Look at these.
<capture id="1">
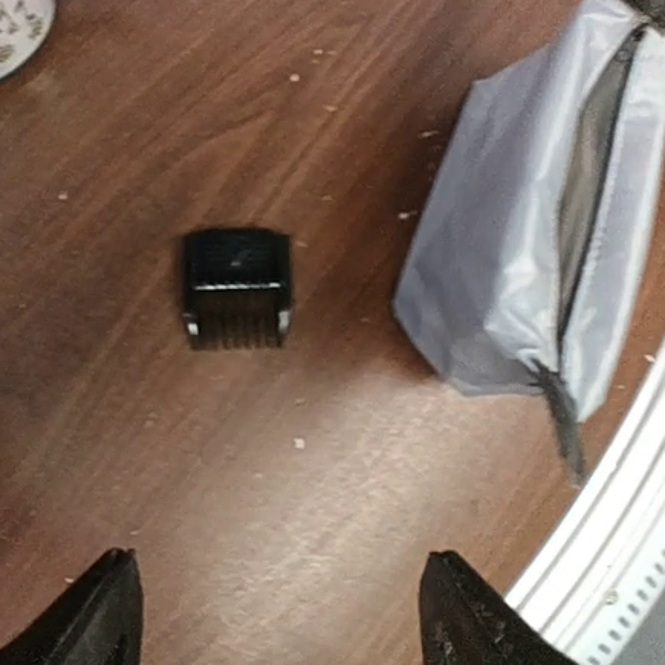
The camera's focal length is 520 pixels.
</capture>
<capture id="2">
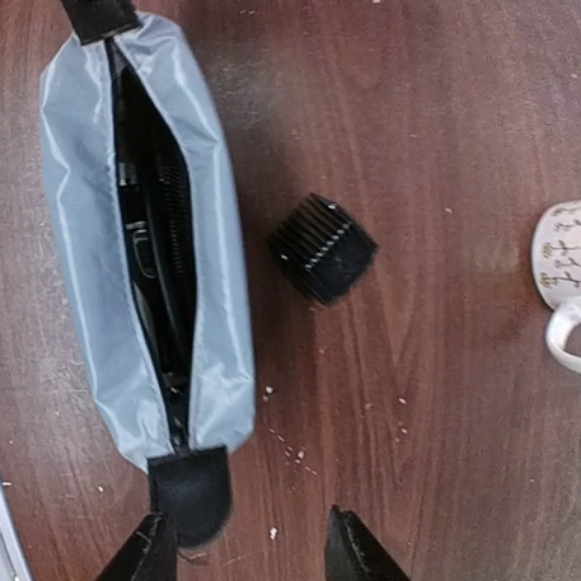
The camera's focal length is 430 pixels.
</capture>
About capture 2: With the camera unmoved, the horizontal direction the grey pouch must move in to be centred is right.
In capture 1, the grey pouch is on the right.
